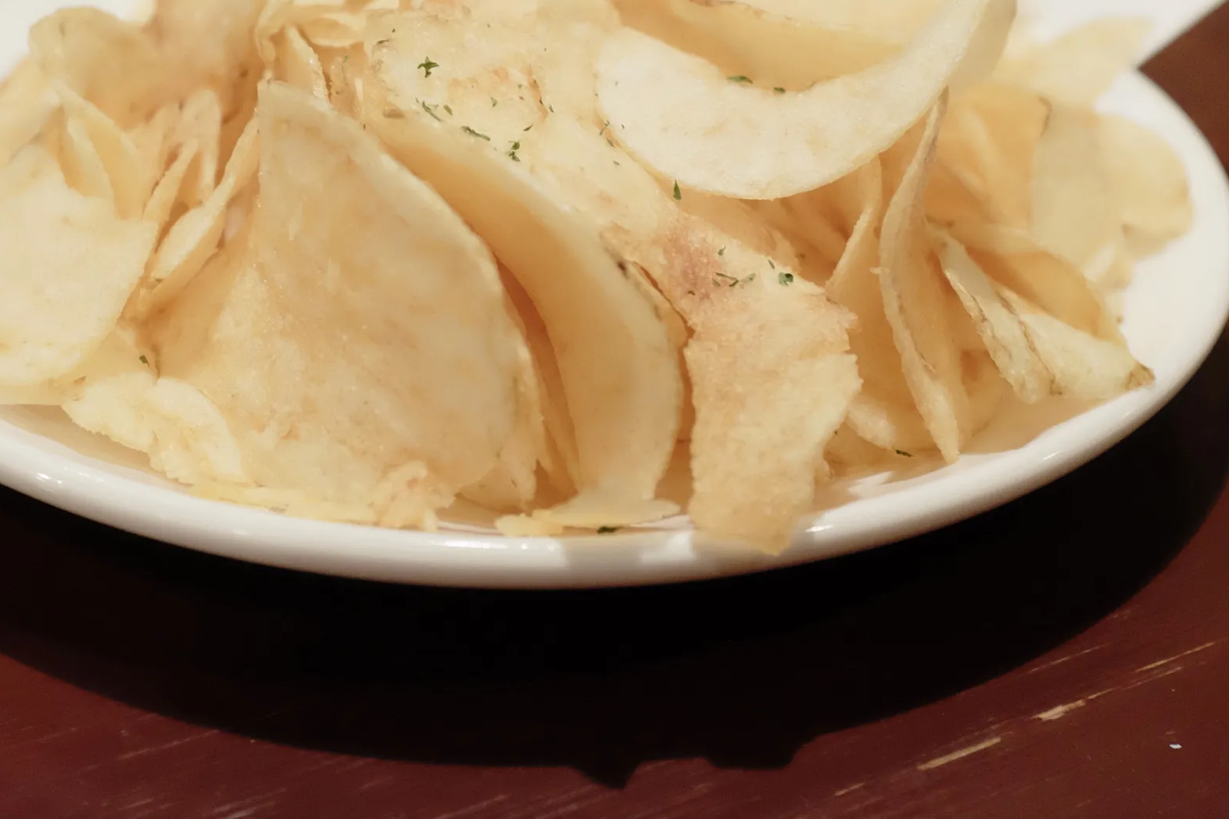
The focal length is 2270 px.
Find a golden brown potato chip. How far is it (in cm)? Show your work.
Pixel: (696, 272)
Endpoints: (471, 25), (815, 474)
Apparent size = √((815 - 471)² + (474 - 25)²) = 566 px
True size ≈ 7.9 cm
Distance from the camera = focal length · true size / apparent size = 2270 · 7.9 / 566 = 31.7 cm
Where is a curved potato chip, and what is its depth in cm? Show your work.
Pixel: (549, 272)
Endpoints: (388, 40), (669, 459)
Apparent size = √((669 - 388)² + (459 - 40)²) = 505 px
True size ≈ 6.9 cm
Distance from the camera = focal length · true size / apparent size = 2270 · 6.9 / 505 = 31.0 cm
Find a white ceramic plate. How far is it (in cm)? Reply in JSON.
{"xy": [585, 561], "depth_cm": 29.7}
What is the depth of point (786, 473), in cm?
29.7
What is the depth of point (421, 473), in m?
0.31
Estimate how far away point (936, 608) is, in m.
0.33
